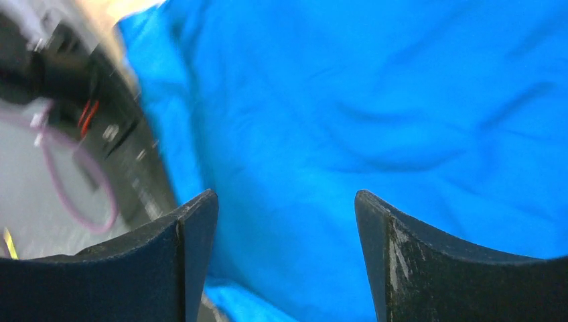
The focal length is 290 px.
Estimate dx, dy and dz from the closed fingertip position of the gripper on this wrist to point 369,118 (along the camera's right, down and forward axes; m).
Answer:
(0.074, -0.058, 0.115)

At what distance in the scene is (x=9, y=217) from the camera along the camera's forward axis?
17.76 inches

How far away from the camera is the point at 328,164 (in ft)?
0.913

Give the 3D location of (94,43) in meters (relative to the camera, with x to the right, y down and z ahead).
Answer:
(-0.261, -0.164, 0.384)

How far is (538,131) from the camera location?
0.720 feet

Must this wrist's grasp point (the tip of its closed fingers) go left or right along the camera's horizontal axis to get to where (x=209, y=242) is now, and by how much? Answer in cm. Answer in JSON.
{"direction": "left", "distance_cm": 3.5}

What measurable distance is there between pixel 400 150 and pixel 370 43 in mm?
101

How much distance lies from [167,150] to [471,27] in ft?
1.044

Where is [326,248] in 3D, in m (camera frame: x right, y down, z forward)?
(0.035, 0.079, 0.280)

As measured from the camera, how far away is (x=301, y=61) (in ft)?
0.943

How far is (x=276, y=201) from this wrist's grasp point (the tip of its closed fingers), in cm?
15.0

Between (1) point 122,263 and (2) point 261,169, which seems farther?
(2) point 261,169

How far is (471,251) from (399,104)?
0.205 metres

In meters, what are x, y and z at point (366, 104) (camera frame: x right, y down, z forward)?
(0.070, -0.056, 0.265)

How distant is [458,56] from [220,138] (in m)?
0.240

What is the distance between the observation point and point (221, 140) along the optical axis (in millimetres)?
321

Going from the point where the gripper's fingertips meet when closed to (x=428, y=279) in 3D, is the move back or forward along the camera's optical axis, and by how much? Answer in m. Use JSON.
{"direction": "back", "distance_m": 0.077}

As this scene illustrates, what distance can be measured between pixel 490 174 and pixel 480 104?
0.057 m

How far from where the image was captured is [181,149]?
1.066 feet

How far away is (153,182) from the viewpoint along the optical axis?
1.151 ft

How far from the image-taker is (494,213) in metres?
0.231

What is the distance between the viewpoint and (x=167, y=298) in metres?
0.088

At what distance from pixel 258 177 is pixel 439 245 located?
9.42 inches

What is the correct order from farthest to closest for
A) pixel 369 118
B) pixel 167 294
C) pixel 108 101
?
pixel 108 101
pixel 369 118
pixel 167 294

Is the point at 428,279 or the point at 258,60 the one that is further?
the point at 258,60

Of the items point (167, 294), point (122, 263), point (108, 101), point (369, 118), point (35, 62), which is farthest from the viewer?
point (108, 101)

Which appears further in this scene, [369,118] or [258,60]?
[258,60]
